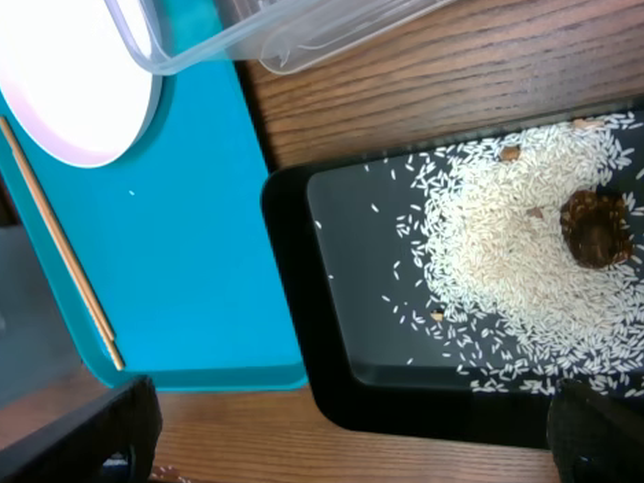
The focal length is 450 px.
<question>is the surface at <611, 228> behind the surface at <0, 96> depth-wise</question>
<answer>No</answer>
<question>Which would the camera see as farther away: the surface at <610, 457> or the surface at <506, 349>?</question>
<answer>surface at <506, 349></answer>
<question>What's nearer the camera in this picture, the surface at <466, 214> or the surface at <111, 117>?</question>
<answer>surface at <466, 214></answer>
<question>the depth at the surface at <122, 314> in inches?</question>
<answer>17.9</answer>
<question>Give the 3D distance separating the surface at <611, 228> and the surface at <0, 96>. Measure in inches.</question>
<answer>20.5</answer>
